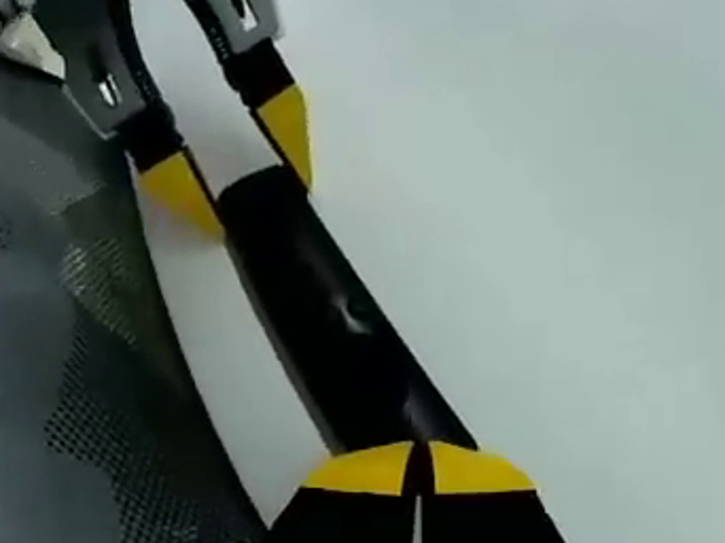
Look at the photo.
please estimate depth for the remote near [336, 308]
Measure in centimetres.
16.5 centimetres, roughly.
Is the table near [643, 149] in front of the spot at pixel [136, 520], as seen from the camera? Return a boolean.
False
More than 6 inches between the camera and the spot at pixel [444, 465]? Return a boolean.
False
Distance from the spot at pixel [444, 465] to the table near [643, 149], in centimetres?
About 18.9 centimetres, straight-line.
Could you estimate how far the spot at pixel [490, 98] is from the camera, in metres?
Its depth is about 0.218 metres.
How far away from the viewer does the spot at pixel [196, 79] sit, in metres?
I'd say 0.262 metres.
